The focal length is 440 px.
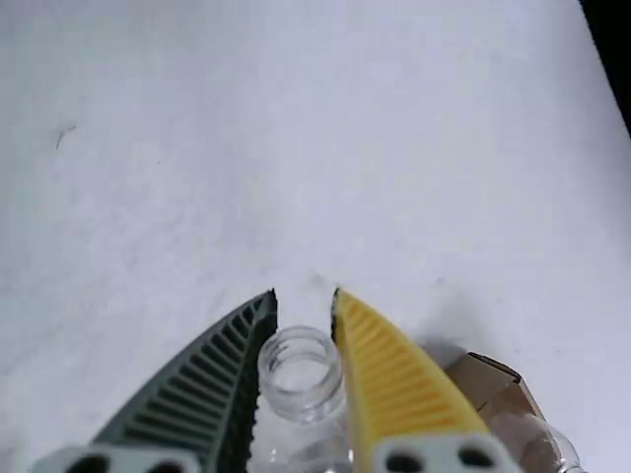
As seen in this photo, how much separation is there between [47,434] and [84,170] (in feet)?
0.485

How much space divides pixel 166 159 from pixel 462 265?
0.227 metres

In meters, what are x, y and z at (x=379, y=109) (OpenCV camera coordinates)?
(0.044, -0.090, 0.313)

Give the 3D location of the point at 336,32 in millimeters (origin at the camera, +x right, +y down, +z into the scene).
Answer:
(13, -137, 298)

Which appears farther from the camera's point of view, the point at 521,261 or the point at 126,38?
the point at 521,261

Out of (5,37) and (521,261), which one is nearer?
(5,37)

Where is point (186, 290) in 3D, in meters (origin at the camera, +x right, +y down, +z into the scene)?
(-0.080, 0.032, 0.272)

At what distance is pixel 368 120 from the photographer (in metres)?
0.310

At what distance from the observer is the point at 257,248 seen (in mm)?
282

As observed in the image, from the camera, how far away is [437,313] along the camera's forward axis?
0.335 m

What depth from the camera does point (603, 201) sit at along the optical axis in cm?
39.2

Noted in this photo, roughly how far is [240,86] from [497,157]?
8.21 inches

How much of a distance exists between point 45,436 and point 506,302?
327 millimetres

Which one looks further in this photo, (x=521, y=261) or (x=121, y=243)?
(x=521, y=261)

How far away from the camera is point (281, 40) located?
285 mm

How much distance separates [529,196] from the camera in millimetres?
365

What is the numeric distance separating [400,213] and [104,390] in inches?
8.74

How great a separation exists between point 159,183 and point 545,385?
1.109 feet

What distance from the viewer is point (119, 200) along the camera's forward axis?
0.856ft

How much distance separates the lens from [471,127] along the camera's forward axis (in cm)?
34.6

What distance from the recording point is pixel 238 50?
276 millimetres
